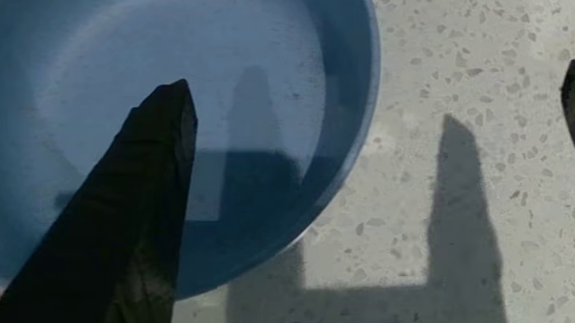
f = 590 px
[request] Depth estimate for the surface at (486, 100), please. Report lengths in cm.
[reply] Seen from the camera, the surface at (486, 100) lies at a depth of 18.6 centimeters.
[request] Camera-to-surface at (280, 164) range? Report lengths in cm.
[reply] Measured from the camera, the surface at (280, 164) is 18.4 centimeters away.
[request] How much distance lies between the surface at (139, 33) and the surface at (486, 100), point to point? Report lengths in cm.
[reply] In the real scene, the surface at (139, 33) and the surface at (486, 100) are separated by 11.6 centimeters, point to point.
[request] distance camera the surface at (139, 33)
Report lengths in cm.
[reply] The estimated depth of the surface at (139, 33) from the camera is 19.4 centimeters.
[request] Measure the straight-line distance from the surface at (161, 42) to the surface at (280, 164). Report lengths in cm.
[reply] In the real scene, the surface at (161, 42) and the surface at (280, 164) are separated by 5.6 centimeters, point to point.
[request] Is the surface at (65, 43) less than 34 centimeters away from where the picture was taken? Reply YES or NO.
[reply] YES
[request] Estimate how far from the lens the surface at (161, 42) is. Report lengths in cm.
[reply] The distance from the camera to the surface at (161, 42) comes out to 19.3 centimeters.
